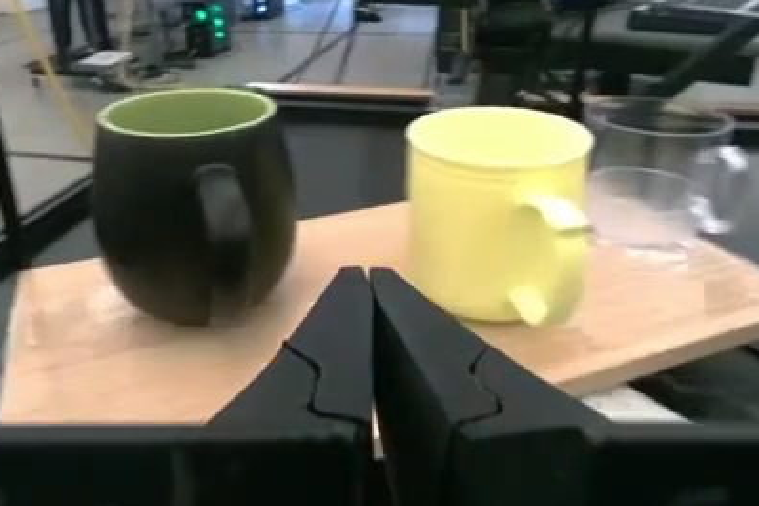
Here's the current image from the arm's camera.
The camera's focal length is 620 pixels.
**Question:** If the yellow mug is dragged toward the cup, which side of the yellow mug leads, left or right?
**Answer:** Left

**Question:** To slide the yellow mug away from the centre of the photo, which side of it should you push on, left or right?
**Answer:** Left

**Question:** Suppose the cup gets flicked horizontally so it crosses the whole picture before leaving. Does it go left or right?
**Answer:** Right

